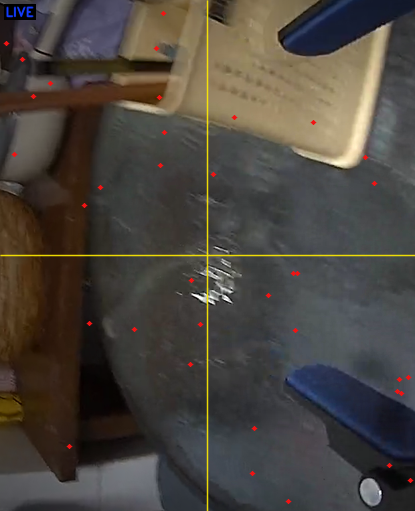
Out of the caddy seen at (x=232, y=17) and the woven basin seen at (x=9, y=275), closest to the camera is the caddy.
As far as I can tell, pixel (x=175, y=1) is 217 mm from the camera.
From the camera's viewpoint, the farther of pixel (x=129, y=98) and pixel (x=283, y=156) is pixel (x=283, y=156).
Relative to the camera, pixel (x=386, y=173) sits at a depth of 255 mm.
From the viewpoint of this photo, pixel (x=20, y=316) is 707 mm away.
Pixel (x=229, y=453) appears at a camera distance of 353 mm.
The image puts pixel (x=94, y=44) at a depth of 731 mm.
